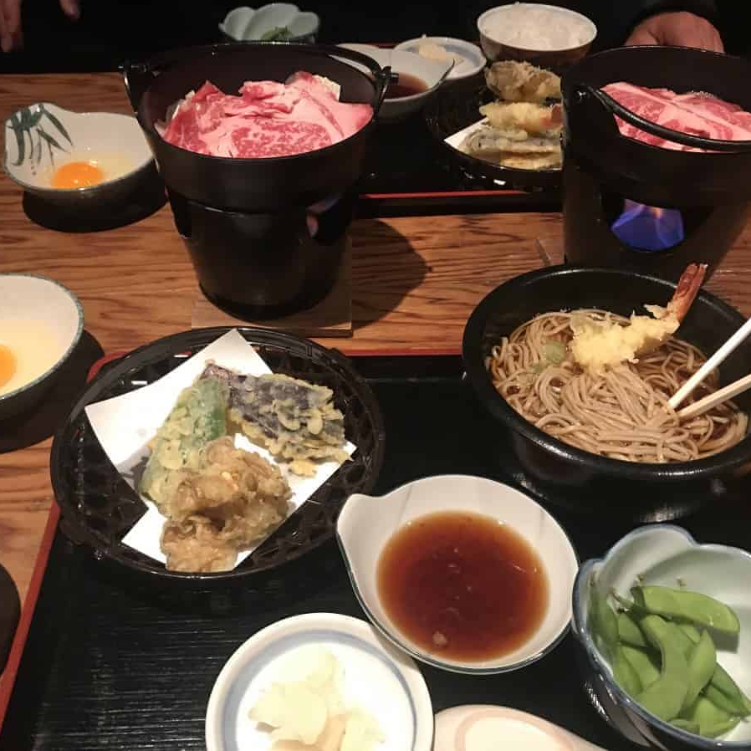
Q: I need the width of the black serving basket located at (121, 505). Use centimeters. Reply in plain English.
A: To fit around the black serving basket located at (121, 505), the fingers should spread 20.4 cm.
Q: 20 cm of clearance, enough for the small condiment dish located at (471, 498)? (yes/no)
A: yes
Q: What's the camera depth reading for the white parchment paper located at (153, 411)? Use centimeters. Reply in plain English.
A: Looking through the camera, the white parchment paper located at (153, 411) is about 59.9 cm away.
Q: Please check if the white parchment paper located at (153, 411)'s width goes beyond 30 cm. (yes/no)
A: no
Q: If I'm looking through this camera, how far away is the bowl of soba noodles located at (616, 389)? Use centimeters. Reply in plain English.
A: The estimated depth of the bowl of soba noodles located at (616, 389) from the camera is 58.9 cm.
